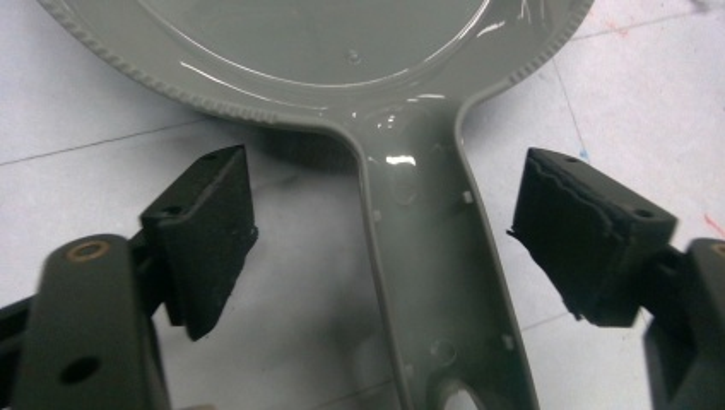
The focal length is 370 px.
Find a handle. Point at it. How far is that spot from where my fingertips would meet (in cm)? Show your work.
Where the fingertips would meet: at (379, 189), depth ~ 10.8 cm
Handle: at (453, 337), depth ~ 9.3 cm
Ahead = object depth - fingertip depth = 9.3 - 10.8 = -1.5 cm
Right of the fingertips ~ 1.8 cm
Down from the fingertips ~ 3.8 cm
Distance = sqrt(ahead**2 + right**2 + down**2) = sqrt((-1.5)**2 + 1.8**2 + 3.8**2) = 4.5 cm
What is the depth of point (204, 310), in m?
0.075
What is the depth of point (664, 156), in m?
0.135
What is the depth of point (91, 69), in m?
0.112
